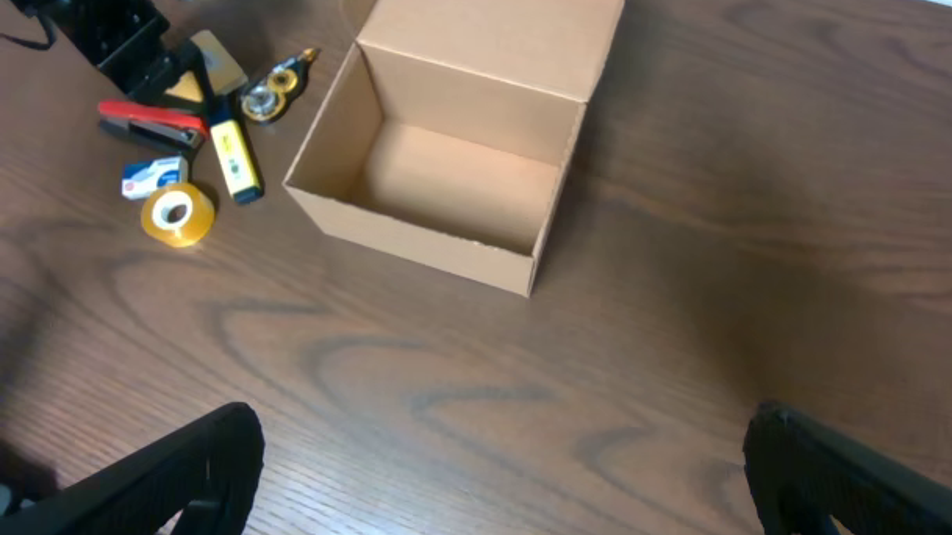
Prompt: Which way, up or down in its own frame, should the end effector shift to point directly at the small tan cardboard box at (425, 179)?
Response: down

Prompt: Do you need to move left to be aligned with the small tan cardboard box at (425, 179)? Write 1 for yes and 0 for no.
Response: 1

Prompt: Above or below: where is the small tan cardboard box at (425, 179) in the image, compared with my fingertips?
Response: above

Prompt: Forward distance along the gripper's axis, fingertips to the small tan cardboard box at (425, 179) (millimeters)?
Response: 387 millimeters

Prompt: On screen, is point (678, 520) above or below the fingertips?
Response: below

